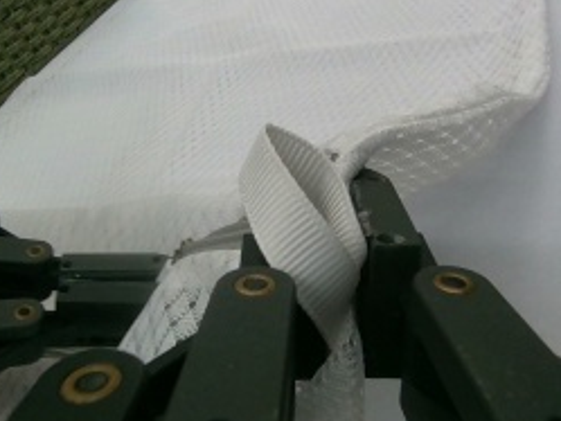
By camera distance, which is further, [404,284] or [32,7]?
[32,7]

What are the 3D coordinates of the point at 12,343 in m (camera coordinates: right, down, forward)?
(-0.075, 0.037, 0.140)

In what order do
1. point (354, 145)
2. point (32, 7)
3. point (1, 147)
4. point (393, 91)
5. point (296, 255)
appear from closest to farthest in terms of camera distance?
point (296, 255), point (354, 145), point (393, 91), point (1, 147), point (32, 7)

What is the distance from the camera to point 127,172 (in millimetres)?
274

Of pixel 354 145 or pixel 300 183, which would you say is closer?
pixel 300 183

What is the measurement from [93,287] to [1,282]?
0.029 m

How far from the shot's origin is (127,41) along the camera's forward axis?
410 mm

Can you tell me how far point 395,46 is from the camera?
10.81 inches

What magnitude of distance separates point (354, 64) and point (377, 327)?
0.222m

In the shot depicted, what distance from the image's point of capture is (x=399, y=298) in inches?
3.19

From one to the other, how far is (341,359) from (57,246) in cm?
19.9

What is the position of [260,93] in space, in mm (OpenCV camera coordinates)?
(-12, -69, 288)

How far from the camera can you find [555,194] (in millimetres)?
177

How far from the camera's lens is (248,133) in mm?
263

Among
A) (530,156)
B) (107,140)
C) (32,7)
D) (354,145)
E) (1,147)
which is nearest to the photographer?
(354,145)

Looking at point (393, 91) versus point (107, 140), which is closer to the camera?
point (393, 91)

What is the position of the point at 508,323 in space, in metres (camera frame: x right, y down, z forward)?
(0.030, 0.015, 0.063)

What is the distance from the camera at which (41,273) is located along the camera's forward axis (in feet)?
0.499

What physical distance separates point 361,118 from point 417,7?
11.1 cm

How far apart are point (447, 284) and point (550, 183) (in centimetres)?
13.4

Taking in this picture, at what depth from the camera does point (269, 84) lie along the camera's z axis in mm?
291

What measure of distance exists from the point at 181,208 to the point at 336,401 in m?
0.162

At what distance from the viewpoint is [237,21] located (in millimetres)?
368
